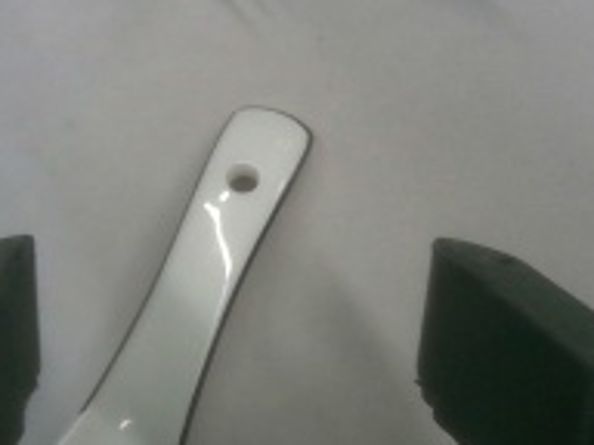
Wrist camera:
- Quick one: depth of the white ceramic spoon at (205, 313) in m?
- Around 0.120 metres.
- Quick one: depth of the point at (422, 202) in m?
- Around 0.139 metres.
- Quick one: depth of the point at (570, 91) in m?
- Around 0.148 metres.
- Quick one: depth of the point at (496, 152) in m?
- Around 0.143 metres.
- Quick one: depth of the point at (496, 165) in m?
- Around 0.142 metres.
